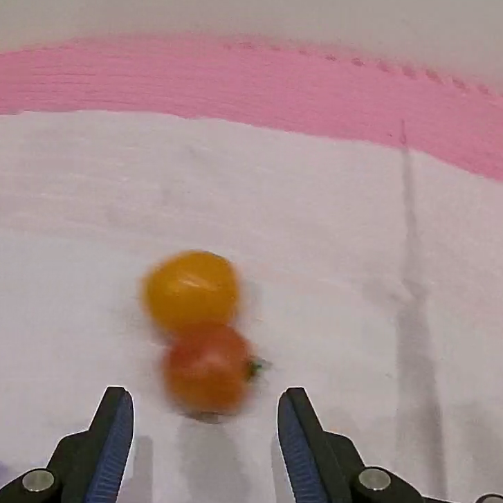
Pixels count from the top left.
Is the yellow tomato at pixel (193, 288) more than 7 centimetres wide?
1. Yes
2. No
2

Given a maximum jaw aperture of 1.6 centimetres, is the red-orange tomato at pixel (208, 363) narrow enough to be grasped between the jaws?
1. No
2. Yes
1

